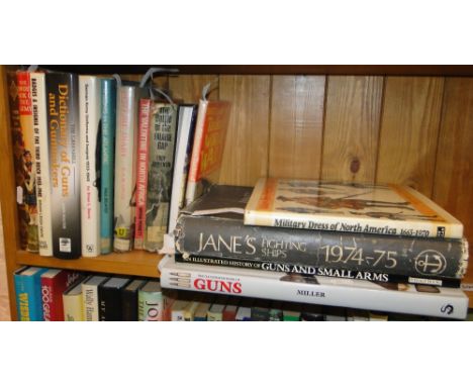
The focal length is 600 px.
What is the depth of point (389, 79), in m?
0.809
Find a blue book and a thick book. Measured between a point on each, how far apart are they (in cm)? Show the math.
Blue book: pixel (107, 160), depth ~ 72.3 cm
Thick book: pixel (314, 289), depth ~ 63.7 cm
Difference across the image ~ 27.9 cm
Depth difference = 72.3 - 63.7 = 8.6 cm
Straight-line distance = sqrt(difference across the image**2 + depth difference**2) = sqrt(27.9**2 + 8.6**2) = 29.2 cm
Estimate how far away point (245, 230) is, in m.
0.651
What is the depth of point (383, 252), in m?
0.631
